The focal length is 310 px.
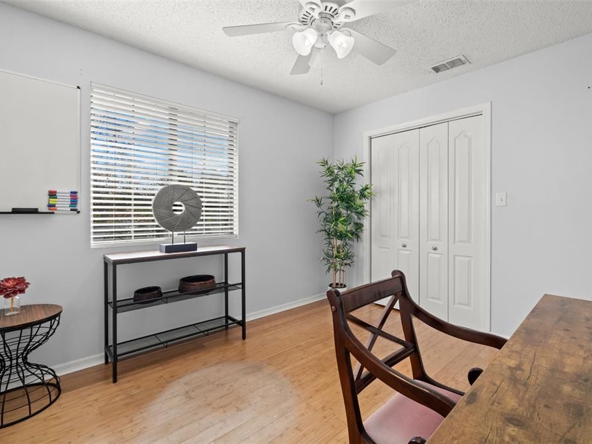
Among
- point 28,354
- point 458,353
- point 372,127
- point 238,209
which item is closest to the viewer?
point 28,354

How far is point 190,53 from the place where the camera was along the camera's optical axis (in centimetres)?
271

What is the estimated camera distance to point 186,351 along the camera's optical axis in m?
2.67

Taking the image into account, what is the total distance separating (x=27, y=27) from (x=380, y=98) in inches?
131

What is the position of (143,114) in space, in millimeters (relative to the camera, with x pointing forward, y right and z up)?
(2678, -1314, 925)

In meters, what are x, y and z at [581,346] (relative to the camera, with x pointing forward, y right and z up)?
(0.99, 0.93, -0.40)

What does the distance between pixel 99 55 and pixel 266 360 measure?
276 cm

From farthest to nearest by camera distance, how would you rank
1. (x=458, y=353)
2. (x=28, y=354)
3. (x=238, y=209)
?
1. (x=238, y=209)
2. (x=458, y=353)
3. (x=28, y=354)

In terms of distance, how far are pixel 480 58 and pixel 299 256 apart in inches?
109

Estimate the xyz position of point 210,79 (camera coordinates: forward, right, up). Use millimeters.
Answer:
(3091, -857, 1428)

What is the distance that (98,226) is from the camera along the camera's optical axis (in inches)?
97.1

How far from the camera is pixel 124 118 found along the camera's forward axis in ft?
8.43

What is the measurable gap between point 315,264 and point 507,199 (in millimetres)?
2286

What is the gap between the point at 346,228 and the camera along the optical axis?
3.76 metres

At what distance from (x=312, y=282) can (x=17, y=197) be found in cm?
308

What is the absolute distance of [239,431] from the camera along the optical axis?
1.70 metres

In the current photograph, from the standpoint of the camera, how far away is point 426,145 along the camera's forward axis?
135 inches

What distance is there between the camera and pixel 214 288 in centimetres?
277

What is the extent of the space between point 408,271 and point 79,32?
3820 mm

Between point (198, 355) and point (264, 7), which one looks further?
point (198, 355)

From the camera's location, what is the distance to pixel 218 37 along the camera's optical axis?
2.46 meters

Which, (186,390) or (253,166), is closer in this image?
(186,390)
